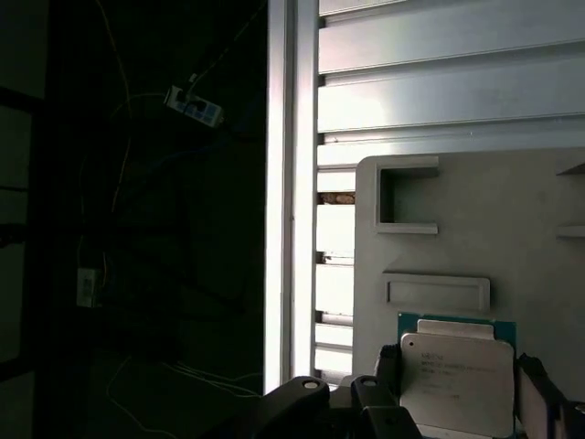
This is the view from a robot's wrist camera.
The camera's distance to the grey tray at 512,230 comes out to 18.5 cm.
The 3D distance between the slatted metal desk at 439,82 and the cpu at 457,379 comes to 15.3 cm.
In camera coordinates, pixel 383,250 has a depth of 21.3 cm.
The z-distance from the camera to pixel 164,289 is 129.9 cm.
